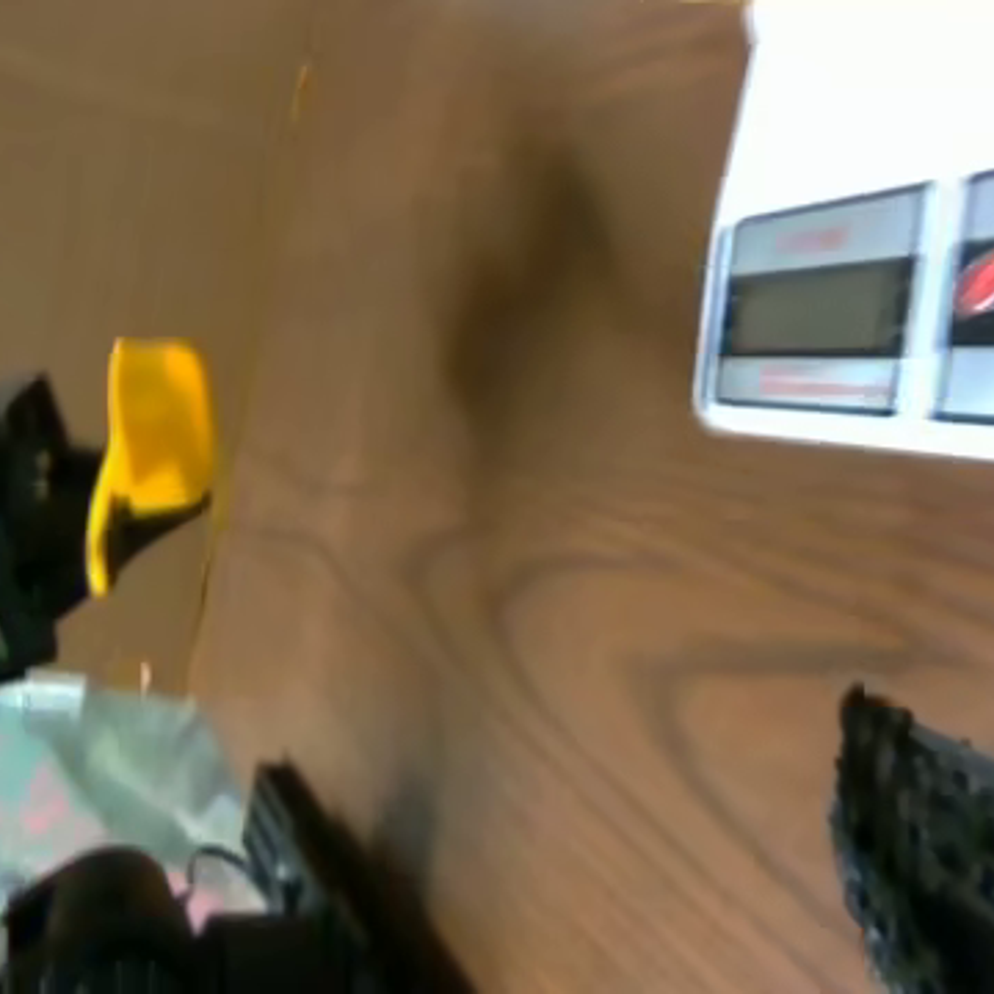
### fingers to the scale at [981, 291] how far
185 millimeters, roughly.

